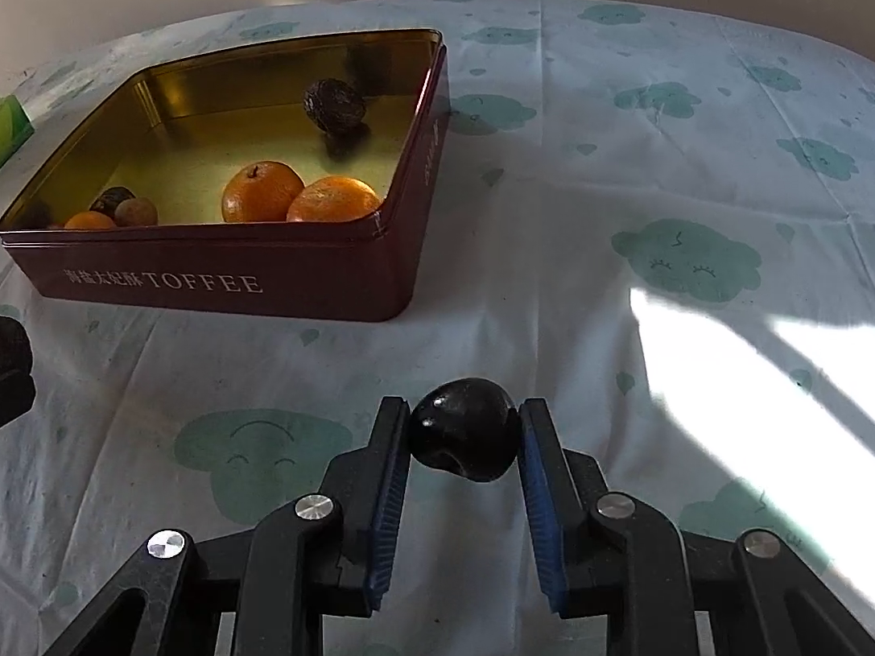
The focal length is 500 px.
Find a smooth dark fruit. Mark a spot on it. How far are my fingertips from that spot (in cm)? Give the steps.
Where the fingertips would meet: pixel (464, 423), depth ≈ 12.9 cm
Smooth dark fruit: pixel (465, 437), depth ≈ 11.0 cm
Forward = object depth - fingertip depth = 11.0 - 12.9 = -1.9 cm
Right of the fingertips ≈ 0.0 cm
Down from the fingertips ≈ -0.2 cm
Distance = √(forward² + right² + down²) = √((-1.9)² + 0.0² + (-0.2)²) = 1.9 cm
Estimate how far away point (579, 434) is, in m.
0.158
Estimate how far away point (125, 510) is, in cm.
14.1
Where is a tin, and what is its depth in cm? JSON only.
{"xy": [240, 288], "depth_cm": 18.5}
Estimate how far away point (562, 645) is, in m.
0.114
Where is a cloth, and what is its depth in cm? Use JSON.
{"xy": [827, 385], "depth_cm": 16.0}
